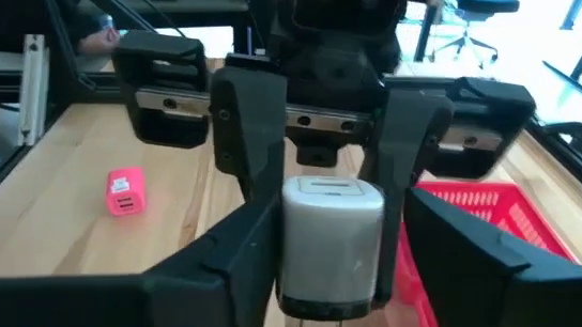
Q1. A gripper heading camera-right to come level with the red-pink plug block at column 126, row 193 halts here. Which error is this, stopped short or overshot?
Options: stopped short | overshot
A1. overshot

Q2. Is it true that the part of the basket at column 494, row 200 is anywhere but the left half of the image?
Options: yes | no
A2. yes

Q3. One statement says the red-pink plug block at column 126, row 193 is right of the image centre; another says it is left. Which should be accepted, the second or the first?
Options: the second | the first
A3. the second

